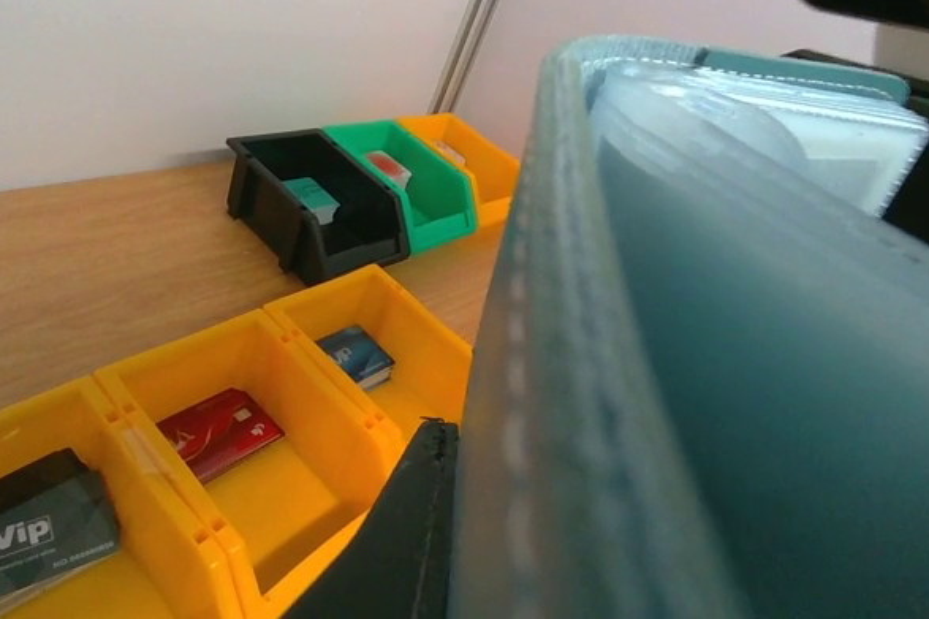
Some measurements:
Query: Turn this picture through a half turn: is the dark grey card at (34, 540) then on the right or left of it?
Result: right
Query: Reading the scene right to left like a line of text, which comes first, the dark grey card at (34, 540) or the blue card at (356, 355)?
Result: the blue card
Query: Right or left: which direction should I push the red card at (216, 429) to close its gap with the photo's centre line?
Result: right
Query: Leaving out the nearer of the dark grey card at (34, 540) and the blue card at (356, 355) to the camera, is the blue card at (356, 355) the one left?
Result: yes
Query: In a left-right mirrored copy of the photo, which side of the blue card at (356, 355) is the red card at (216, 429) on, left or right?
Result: right
